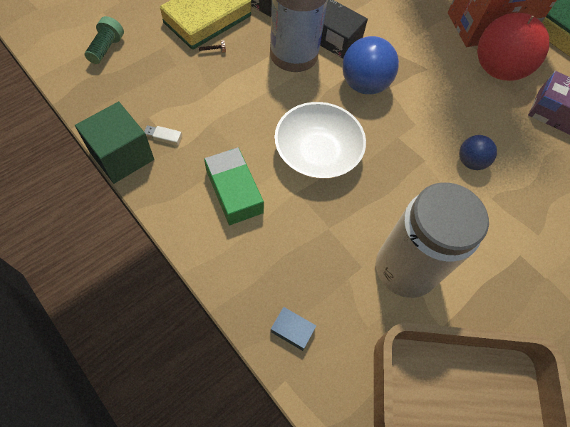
Seen from the camera, pixel (120, 118) lies at a depth of 49 centimeters.
The estimated depth of the USB stick near (164, 134) from the camera is 54 centimeters.
The range from the camera to the bolt near (214, 47) is 60 centimeters.
Judging by eye, the ball near (370, 65) is 54 centimeters from the camera.
The box near (234, 186) appears at a camera distance of 49 centimeters.
The estimated depth of pixel (10, 159) from the camera is 149 centimeters.
The USB stick near (164, 134) lies at a distance from the box near (234, 186) of about 11 centimeters.
From the lens, pixel (477, 142) is about 52 centimeters away.
